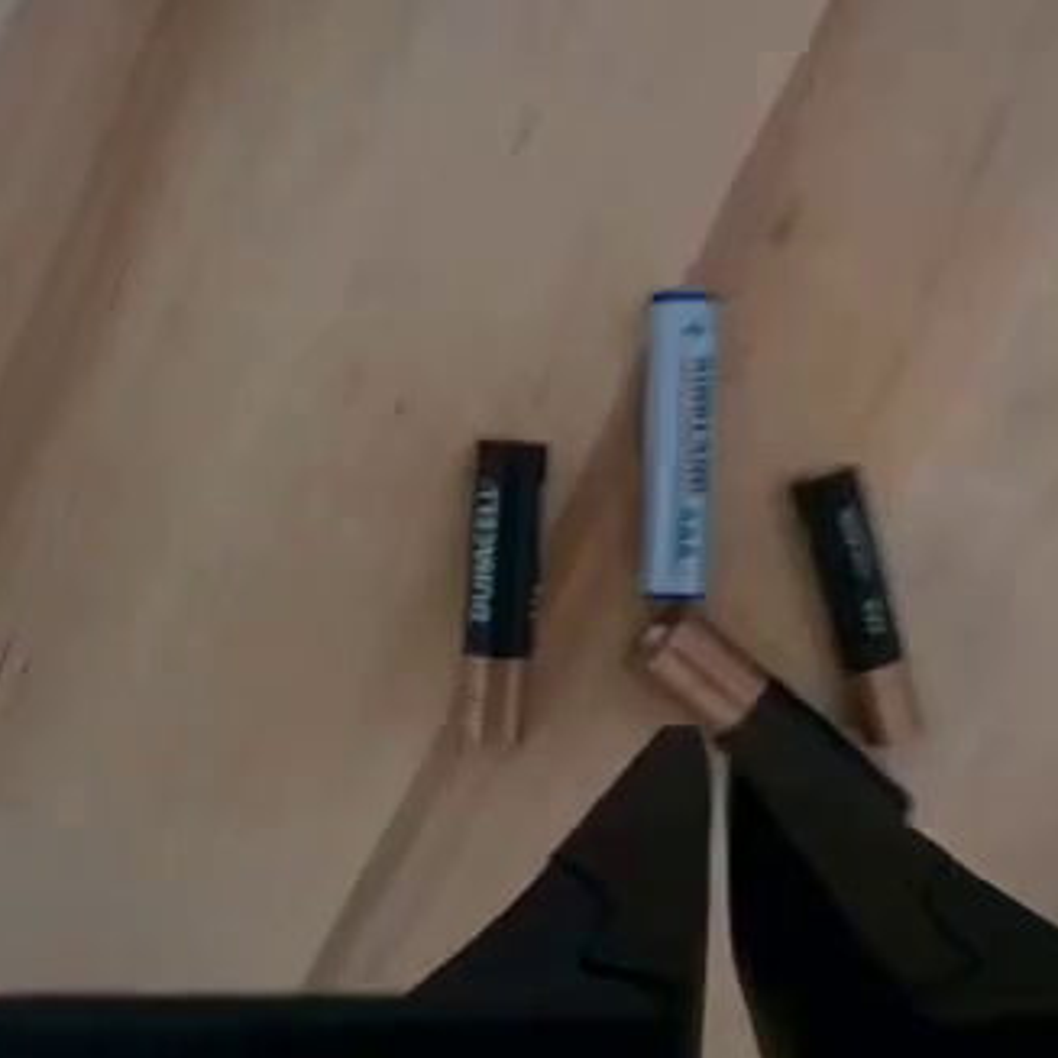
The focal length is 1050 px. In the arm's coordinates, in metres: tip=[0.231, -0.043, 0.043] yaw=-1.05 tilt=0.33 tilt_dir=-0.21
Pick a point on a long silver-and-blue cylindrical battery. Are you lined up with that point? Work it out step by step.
Long silver-and-blue cylindrical battery: at (677, 444)
Where the gripper would land: (604, 687)
Error right in the picture ≈ 0.009 m
Error up in the picture ≈ 0.035 m
Picture right, in the arm's axes = (cos(yaw), sin(yaw)) = (cos(-1.05), sin(-1.05)) = (0.498, -0.867)
Picture up, in the arm's axes = (-sin(yaw), cos(yaw)) = (0.867, 0.498)
Move = error right × picture right + error up × picture up = 0.009 × (0.498, -0.867) + 0.035 × (0.867, 0.498) = (0.035, 0.010) m
Goal = tip + move = (0.231, -0.043) + (0.035, 0.010) = (0.266, -0.033) m
Distance to move = √(0.035² + 0.010²) = 0.036 m
Lined up (within 0.02 m)? 0.036 ≥ 0.02, so no
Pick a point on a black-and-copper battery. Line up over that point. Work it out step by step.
Black-and-copper battery: at (506, 596)
Where the gripper would land: (604, 687)
Error right in the picture ≈ -0.015 m
Error up in the picture ≈ 0.014 m
Picture right, in the arm's axes = (cos(yaw), sin(yaw)) = (cos(-1.05), sin(-1.05)) = (0.498, -0.867)
Picture up, in the arm's axes = (-sin(yaw), cos(yaw)) = (0.867, 0.498)
Move = error right × picture right + error up × picture up = -0.015 × (0.498, -0.867) + 0.014 × (0.867, 0.498) = (0.005, 0.020) m
Goal = tip + move = (0.231, -0.043) + (0.005, 0.020) = (0.236, -0.023) m
Distance to move = √(0.005² + 0.020²) = 0.021 m
Lined up already (within 0.02 m)? 0.021 ≥ 0.02, so no
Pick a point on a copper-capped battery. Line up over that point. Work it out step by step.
Copper-capped battery: at (697, 674)
Where the gripper would land: (604, 687)
Error right in the picture ≈ 0.011 m
Error up in the picture ≈ 0.004 m
Picture right, in the arm's axes = (cos(yaw), sin(yaw)) = (cos(-1.05), sin(-1.05)) = (0.498, -0.867)
Picture up, in the arm's axes = (-sin(yaw), cos(yaw)) = (0.867, 0.498)
Move = error right × picture right + error up × picture up = 0.011 × (0.498, -0.867) + 0.004 × (0.867, 0.498) = (0.009, -0.008) m
Goal = tip + move = (0.231, -0.043) + (0.009, -0.008) = (0.240, -0.051) m
Distance to move = √(0.009² + (-0.008)²) = 0.012 m
Lined up already (within 0.02 m)? 0.012 < 0.02, so yes
